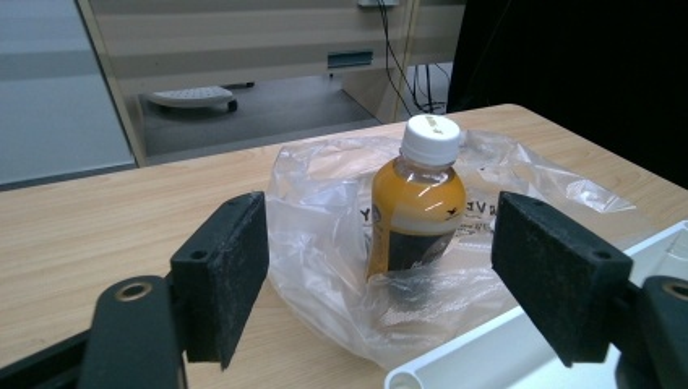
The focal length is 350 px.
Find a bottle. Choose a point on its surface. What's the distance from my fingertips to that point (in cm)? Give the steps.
Where the fingertips would meet: at (374, 218), depth ≈ 11.4 cm
Bottle: at (417, 213), depth ≈ 19.7 cm
Forward = object depth − fingertip depth = 19.7 − 11.4 = 8.3 cm
Right of the fingertips ≈ 3.1 cm
Down from the fingertips ≈ 0.3 cm
Total distance = √(forward² + right² + down²) = √(8.3² + 3.1² + 0.3²) = 8.9 cm
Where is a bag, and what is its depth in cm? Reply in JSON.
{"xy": [325, 226], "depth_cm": 24.5}
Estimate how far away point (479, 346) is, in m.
0.195
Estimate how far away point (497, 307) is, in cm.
19.9
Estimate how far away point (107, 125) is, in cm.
125.4
